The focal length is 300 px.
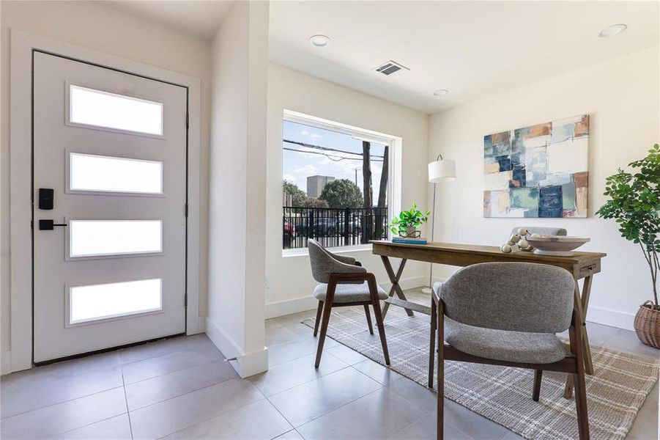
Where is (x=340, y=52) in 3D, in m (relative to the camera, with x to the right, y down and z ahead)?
(0.11, -1.65, 2.91)

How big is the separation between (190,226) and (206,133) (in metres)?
0.89

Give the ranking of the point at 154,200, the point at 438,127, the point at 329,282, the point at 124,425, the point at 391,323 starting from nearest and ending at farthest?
the point at 124,425, the point at 329,282, the point at 154,200, the point at 391,323, the point at 438,127

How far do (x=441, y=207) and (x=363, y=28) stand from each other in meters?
2.84

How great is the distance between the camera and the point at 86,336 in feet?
7.47

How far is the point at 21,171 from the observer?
203 cm

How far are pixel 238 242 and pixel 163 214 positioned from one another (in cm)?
94

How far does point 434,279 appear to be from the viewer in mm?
4582

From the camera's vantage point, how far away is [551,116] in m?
3.43

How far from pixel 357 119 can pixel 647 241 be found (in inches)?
122

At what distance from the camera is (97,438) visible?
143cm

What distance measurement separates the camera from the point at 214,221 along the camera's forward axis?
2611 mm

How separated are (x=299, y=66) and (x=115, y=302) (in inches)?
112

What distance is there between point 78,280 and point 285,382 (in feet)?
5.77

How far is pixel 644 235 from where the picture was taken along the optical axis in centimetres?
252

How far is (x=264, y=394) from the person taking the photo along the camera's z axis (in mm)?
1788

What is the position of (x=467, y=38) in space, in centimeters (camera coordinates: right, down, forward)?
(124, -163, 266)

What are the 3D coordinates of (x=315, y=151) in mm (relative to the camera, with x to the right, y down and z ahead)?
(-183, -855, 3695)

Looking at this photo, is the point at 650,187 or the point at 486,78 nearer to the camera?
the point at 650,187

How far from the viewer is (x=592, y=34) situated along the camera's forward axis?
2600 mm

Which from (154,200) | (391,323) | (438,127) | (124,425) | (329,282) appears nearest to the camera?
(124,425)

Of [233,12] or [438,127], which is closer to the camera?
[233,12]
